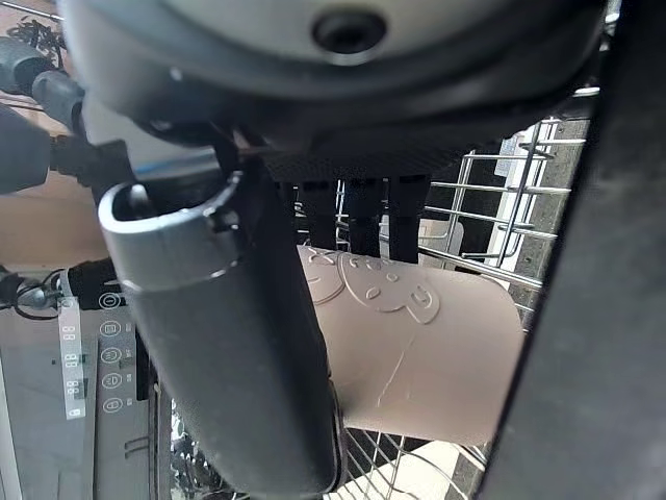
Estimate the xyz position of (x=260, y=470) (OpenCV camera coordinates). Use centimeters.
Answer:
(-1.8, 5.2, 7.8)

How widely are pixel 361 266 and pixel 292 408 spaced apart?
0.171 feet

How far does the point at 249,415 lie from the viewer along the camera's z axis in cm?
7.0

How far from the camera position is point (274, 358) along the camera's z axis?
0.066 metres

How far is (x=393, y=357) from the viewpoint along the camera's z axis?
0.098 meters

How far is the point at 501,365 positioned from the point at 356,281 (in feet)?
0.192

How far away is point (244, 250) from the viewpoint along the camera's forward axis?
0.057 metres

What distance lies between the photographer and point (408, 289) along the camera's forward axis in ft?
0.347

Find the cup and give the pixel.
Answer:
(415,343)

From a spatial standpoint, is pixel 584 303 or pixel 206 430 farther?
pixel 206 430

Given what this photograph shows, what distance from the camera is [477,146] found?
6.8 centimetres

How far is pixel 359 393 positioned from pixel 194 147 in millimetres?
82

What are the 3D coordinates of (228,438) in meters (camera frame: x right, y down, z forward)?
(-0.024, 0.041, 0.073)

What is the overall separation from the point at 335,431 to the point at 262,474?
0.021 meters

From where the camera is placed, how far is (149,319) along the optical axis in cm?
6.0

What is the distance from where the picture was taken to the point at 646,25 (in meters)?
0.034

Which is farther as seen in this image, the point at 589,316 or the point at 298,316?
the point at 298,316

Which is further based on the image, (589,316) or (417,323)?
(417,323)
